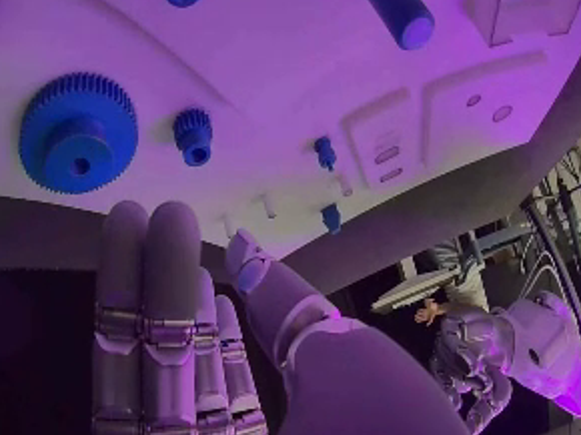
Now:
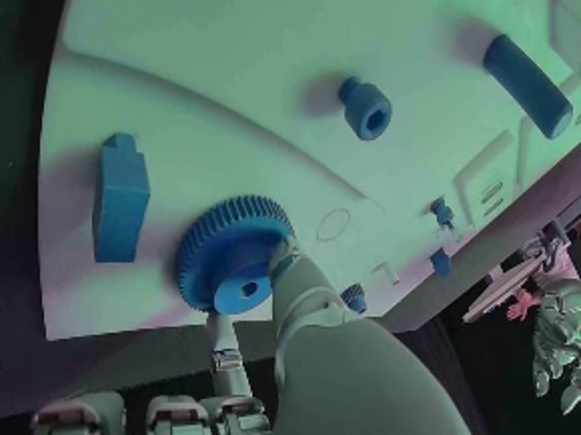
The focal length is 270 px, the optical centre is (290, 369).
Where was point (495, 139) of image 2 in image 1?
[389, 93]
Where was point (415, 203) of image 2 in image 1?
[294, 134]
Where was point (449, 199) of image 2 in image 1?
[336, 143]
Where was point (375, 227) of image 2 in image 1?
[243, 143]
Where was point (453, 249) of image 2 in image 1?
[349, 211]
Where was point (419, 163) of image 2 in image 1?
[290, 80]
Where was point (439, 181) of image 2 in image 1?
[321, 115]
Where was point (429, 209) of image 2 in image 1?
[312, 146]
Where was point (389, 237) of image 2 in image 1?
[263, 163]
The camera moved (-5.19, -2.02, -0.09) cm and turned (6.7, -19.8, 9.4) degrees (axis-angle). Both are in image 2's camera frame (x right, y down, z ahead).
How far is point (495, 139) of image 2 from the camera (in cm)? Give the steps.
Same point in image 1: (389, 93)
Lens distortion: too large to triangulate
Estimated depth: about 13.1 cm
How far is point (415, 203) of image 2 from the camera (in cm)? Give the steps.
Same point in image 1: (294, 134)
Lens distortion: too large to triangulate
Estimated depth: about 16.6 cm
